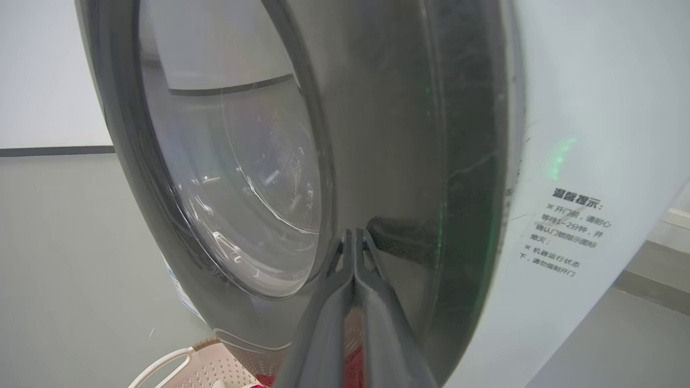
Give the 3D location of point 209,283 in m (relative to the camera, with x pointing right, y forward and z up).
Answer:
(-0.152, 0.307, -0.106)

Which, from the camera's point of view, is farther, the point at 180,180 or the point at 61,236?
the point at 61,236

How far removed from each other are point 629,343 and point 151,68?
108.0 cm

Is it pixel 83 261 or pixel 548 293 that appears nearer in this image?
pixel 548 293

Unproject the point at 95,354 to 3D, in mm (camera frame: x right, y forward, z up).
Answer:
(-481, 497, -319)

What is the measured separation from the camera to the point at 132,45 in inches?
9.36

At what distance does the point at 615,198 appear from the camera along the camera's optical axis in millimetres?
100

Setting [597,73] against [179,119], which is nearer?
[597,73]

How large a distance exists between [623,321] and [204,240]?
3.341 feet

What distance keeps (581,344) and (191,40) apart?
0.94m

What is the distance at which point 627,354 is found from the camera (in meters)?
0.58

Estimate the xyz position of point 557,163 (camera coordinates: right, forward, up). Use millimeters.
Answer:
(91, 109, 12)

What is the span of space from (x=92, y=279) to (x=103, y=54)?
668mm

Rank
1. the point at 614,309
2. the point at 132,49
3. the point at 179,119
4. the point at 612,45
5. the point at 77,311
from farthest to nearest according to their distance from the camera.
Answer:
the point at 614,309
the point at 77,311
the point at 179,119
the point at 132,49
the point at 612,45

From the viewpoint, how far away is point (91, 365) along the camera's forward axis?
0.48 metres

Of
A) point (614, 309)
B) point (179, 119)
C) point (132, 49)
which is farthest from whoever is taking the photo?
point (614, 309)

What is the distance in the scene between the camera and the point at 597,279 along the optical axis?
0.12 metres

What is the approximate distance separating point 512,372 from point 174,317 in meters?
0.66

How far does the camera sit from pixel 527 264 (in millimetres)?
135

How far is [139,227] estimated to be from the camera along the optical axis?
81.7cm

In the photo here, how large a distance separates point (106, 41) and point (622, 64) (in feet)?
1.17

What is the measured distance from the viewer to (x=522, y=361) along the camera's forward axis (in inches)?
6.09

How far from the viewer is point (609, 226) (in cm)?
10.5
